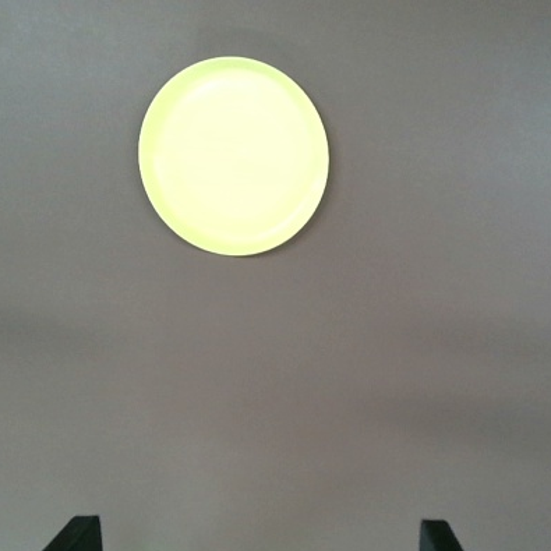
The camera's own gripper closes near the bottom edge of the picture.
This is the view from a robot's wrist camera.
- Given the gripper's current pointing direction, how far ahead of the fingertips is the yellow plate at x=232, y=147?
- 398 mm
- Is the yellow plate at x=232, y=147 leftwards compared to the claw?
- yes
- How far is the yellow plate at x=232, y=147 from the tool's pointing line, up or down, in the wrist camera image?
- up by 204 mm
